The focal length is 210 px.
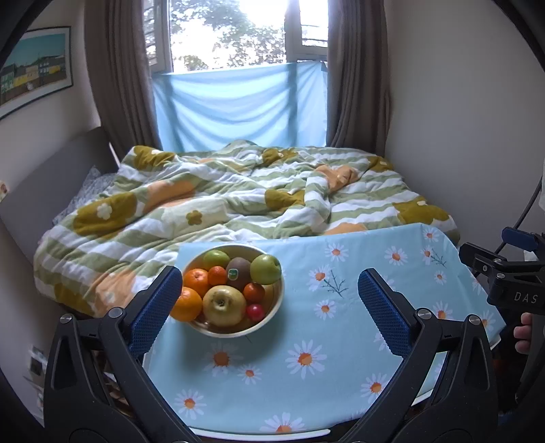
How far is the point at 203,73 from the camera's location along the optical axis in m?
1.231

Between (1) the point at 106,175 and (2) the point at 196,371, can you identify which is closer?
(2) the point at 196,371

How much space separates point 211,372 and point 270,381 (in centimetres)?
9.4

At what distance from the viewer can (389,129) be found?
1.267m

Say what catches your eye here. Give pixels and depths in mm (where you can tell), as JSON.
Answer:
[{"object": "table", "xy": [340, 340], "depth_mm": 283}, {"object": "curtained window", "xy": [235, 34]}, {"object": "bowl", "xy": [277, 306], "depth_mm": 310}, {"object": "bed", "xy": [238, 191], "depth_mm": 933}, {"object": "kiwi", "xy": [237, 272], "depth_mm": 351}, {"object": "yellow apple", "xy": [223, 304], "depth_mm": 290}]

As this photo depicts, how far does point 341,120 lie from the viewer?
1.364 m

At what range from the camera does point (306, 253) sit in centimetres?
44.6

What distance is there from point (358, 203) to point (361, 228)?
0.219 m

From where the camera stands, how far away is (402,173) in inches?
47.19

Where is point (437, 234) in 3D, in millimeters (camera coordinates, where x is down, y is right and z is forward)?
(73, 453, 438)

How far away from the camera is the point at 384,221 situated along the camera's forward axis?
69.8 centimetres

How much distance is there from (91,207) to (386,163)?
161.0cm

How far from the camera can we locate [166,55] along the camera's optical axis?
3.590 ft

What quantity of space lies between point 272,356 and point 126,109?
5.174 feet

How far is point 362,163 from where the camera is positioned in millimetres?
1116

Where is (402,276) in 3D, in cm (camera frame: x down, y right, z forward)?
(14.6, 28.1, 36.9)

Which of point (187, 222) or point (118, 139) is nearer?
point (187, 222)
